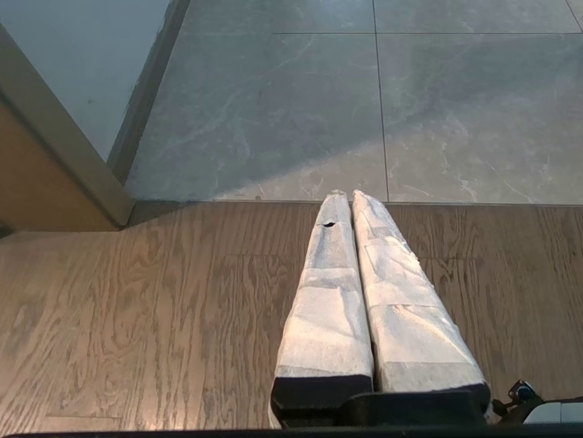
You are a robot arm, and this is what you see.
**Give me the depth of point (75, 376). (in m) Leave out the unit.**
0.717

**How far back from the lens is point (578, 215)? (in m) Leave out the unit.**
0.808

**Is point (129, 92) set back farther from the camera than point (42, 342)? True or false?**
true

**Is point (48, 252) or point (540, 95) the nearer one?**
point (48, 252)

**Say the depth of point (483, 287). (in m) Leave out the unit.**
0.744

